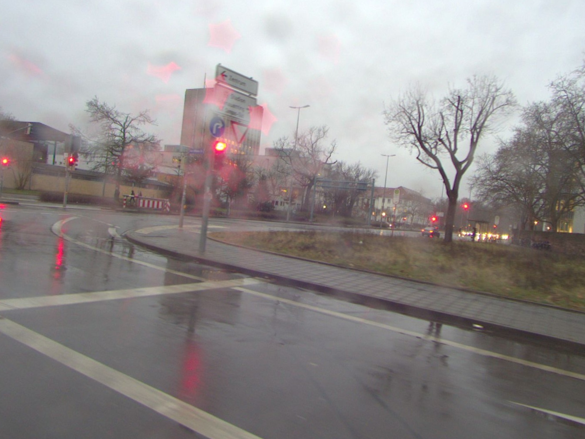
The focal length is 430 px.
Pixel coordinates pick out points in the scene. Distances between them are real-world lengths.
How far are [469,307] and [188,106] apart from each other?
8930 mm

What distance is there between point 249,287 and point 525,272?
942 centimetres

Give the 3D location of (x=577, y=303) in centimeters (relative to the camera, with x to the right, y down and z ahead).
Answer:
(670, 190, 999)

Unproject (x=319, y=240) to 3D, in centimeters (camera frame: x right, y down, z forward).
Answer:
(107, 81, 1723)

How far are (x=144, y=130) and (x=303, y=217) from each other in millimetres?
61503

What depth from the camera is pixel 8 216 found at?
54.5 feet

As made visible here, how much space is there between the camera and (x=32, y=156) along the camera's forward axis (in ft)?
151

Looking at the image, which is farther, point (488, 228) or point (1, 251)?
point (488, 228)

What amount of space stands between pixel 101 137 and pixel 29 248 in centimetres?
4781

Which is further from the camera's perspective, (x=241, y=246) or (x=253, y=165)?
(x=241, y=246)

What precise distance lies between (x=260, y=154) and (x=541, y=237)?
5083 cm

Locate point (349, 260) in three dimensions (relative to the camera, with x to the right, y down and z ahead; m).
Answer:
(1.74, 1.22, 13.19)

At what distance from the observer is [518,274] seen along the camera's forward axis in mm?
13580

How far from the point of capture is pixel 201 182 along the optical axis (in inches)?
503

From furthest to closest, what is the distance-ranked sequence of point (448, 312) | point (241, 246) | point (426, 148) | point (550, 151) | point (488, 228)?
point (488, 228), point (550, 151), point (426, 148), point (241, 246), point (448, 312)

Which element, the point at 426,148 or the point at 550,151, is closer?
the point at 426,148

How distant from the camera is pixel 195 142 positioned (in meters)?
12.6

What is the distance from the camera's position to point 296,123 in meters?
13.1

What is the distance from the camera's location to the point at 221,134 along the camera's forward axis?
12716 mm

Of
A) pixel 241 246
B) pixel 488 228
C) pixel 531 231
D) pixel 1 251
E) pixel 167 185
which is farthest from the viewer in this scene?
pixel 531 231

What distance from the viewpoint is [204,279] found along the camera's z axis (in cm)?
897

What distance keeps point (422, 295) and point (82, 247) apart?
28.5 feet

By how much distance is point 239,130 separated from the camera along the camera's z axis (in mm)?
13032
